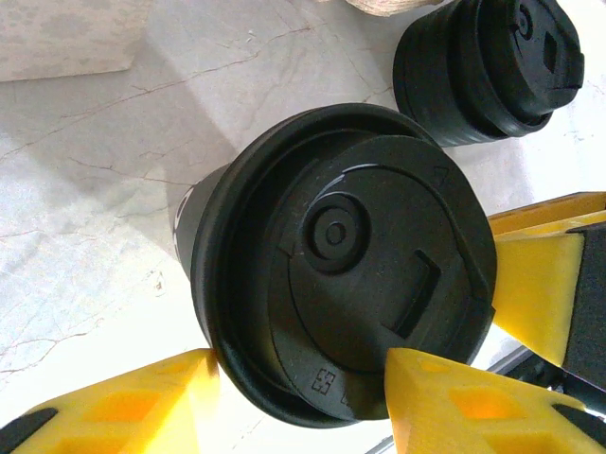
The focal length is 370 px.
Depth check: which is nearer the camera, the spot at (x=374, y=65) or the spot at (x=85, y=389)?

The spot at (x=85, y=389).

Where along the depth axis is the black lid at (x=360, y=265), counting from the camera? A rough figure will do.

8 cm.

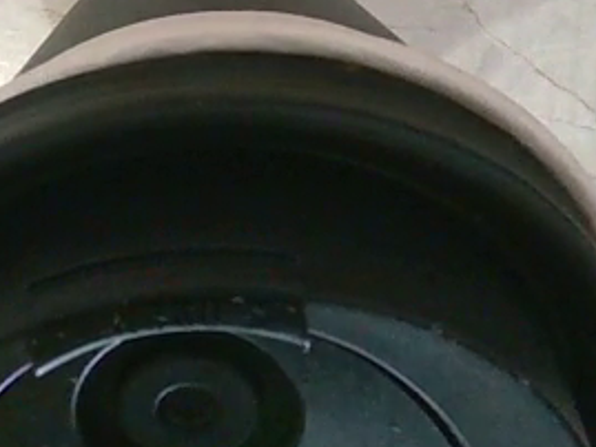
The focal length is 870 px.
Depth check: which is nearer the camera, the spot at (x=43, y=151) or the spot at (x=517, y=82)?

The spot at (x=43, y=151).

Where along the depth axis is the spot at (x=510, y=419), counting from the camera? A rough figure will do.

7 cm.

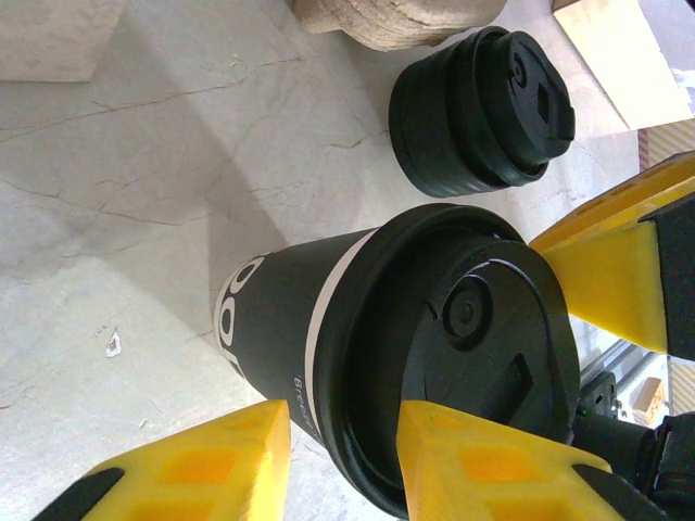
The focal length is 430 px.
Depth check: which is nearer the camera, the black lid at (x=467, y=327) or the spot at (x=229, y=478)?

The spot at (x=229, y=478).

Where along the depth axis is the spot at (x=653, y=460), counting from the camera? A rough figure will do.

34 cm.

